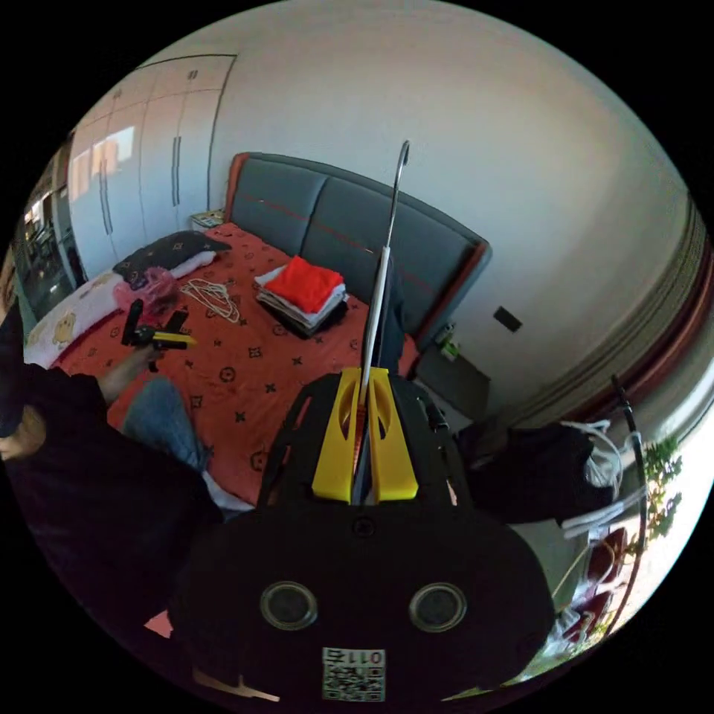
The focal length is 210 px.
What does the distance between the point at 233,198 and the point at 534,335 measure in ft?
8.072

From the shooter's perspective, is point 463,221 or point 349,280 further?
point 349,280

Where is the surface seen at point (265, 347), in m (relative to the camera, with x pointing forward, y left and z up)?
(0.854, 0.404, 0.069)

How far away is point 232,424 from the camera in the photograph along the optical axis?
25.09 inches

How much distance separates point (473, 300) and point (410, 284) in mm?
409

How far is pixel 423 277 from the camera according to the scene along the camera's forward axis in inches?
39.44

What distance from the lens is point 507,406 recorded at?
4.403ft

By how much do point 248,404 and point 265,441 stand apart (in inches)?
6.00

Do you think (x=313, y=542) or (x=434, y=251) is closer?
(x=313, y=542)

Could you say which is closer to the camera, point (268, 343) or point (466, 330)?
point (268, 343)

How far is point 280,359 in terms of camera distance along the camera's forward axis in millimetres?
845

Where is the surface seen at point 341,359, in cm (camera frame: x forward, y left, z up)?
(94.3, 7.8, 1.8)

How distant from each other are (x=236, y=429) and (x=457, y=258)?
1192 mm

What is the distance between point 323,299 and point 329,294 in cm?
3.9

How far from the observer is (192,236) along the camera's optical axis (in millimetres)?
931

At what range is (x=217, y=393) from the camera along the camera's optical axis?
675mm

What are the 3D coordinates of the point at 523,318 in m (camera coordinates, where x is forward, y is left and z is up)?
(0.996, -0.978, 0.265)

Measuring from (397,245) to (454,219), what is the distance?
341 millimetres

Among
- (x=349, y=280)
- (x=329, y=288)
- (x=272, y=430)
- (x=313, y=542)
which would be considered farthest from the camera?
(x=349, y=280)

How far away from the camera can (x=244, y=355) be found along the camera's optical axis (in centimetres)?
80.2

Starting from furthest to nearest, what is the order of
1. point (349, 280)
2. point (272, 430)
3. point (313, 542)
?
point (349, 280)
point (272, 430)
point (313, 542)

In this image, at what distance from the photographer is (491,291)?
1.013 m

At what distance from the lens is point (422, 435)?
0.246 ft
